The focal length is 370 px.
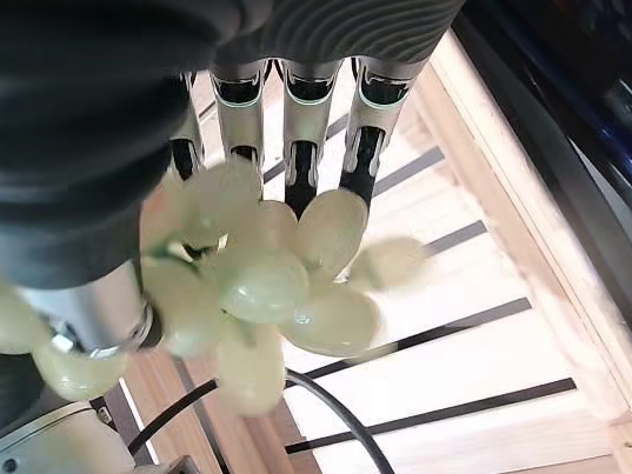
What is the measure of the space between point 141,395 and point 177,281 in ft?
0.939

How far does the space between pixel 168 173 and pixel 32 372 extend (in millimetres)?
78

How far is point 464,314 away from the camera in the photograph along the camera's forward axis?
331mm

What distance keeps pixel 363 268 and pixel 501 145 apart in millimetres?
129

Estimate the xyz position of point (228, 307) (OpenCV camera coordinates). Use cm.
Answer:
(-2.6, 2.1, 10.9)

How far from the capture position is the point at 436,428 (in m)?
0.348

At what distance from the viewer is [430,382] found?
13.65 inches

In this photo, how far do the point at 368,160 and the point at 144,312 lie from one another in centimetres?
9.7

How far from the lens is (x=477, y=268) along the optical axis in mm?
326

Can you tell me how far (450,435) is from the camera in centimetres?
34.3

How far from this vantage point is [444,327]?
338mm

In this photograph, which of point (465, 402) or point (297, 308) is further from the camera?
point (465, 402)

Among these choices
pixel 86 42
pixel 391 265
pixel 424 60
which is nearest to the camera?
pixel 86 42

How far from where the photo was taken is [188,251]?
11.3 cm

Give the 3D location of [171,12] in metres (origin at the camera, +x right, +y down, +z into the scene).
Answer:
(-0.018, -0.027, 0.046)

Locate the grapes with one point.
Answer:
(270, 285)

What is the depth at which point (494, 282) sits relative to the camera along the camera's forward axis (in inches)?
12.65

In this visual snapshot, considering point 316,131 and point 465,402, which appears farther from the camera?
point 465,402
